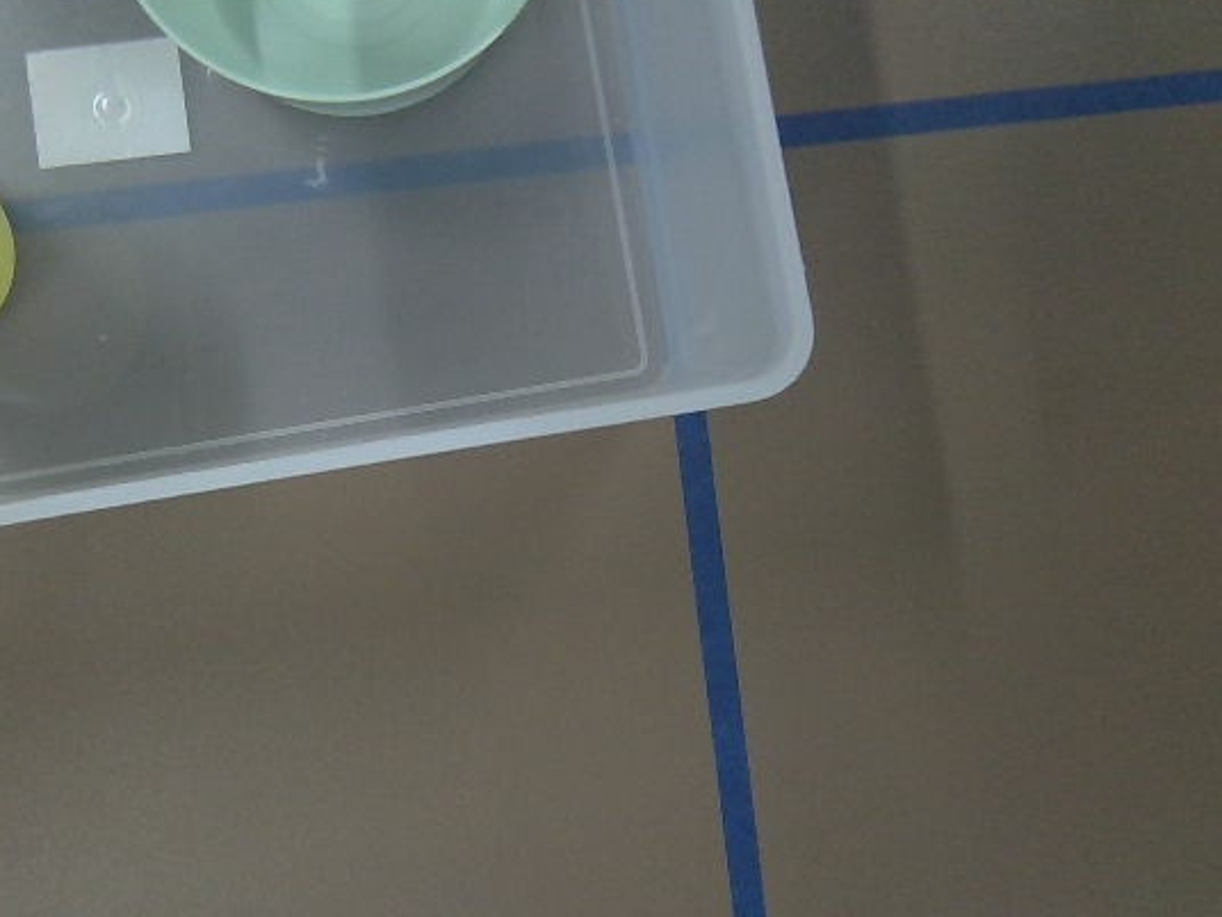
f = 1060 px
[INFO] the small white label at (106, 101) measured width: 4 centimetres.
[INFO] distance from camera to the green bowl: 31 centimetres.
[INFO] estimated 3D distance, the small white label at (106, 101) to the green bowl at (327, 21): 7 centimetres.
